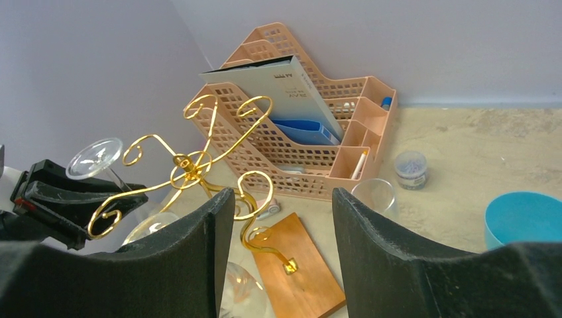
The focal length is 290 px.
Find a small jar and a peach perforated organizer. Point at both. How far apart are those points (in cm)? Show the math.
Small jar: at (410, 162), depth ≈ 56.6 cm
Peach perforated organizer: at (319, 178), depth ≈ 57.5 cm
Offset in the image plane ≈ 18.2 cm
Depth offset = 57.5 − 56.6 = 0.9 cm
Total distance = √(offset in the image plane² + depth offset²) = √(18.2² + 0.9²) = 18.2 cm
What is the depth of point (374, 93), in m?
0.735
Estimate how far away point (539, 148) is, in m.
0.523
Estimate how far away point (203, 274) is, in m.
0.092
